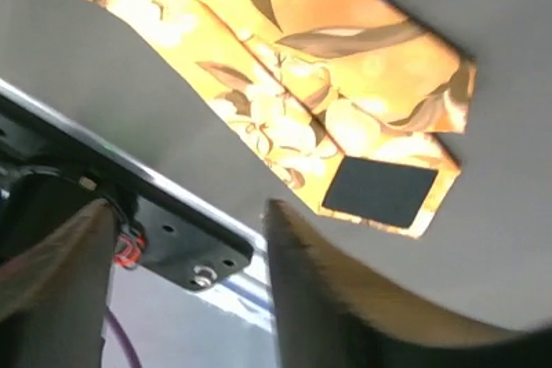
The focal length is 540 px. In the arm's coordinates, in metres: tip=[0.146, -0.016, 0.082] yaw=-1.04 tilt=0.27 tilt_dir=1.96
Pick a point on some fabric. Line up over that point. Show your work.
Fabric: pixel (315, 69)
Where the gripper would land: (244, 52)
Offset right in the image ≈ 0.026 m
Offset up in the image ≈ -0.003 m
Image right, in the arm's axes = (cos(yaw), sin(yaw)) = (cos(-1.04), sin(-1.04)) = (0.506, -0.862)
Image up, in the arm's axes = (-sin(yaw), cos(yaw)) = (0.862, 0.506)
Move = offset right × image right + offset up × image up = 0.026 × (0.506, -0.862) + (-0.003) × (0.862, 0.506) = (0.011, -0.024) m
New position = tip + move = (0.146, -0.016) + (0.011, -0.024) = (0.157, -0.040) m
Length of the move = √(0.011² + (-0.024)²) = 0.026 m
Lined up before moving (within 0.02 m)? 0.026 ≥ 0.02, so no
